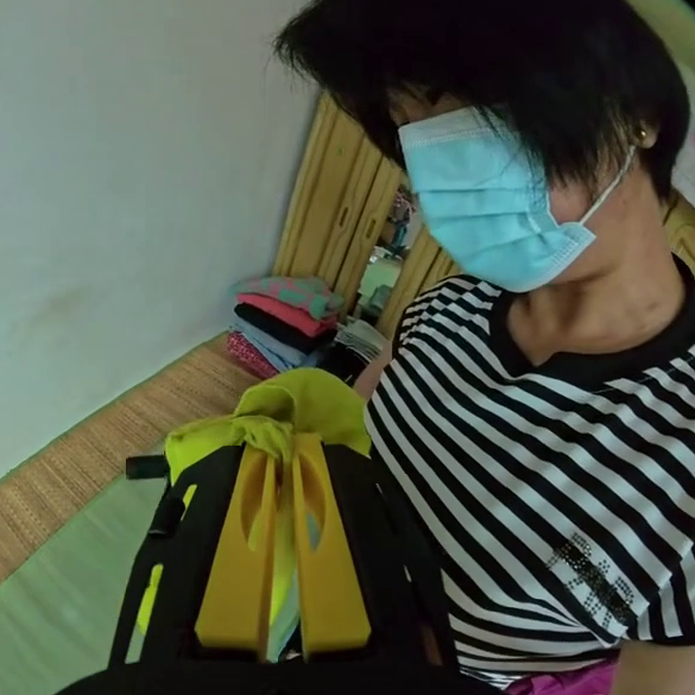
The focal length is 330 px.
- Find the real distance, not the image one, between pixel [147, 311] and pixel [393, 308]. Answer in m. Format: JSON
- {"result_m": 1.15}
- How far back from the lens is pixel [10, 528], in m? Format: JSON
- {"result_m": 0.55}
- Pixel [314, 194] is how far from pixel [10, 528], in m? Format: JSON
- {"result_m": 1.88}
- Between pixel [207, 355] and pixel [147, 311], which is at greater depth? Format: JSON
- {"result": "pixel [207, 355]"}
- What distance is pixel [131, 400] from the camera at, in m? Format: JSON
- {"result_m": 1.15}
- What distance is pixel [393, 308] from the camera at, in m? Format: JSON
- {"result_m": 1.74}
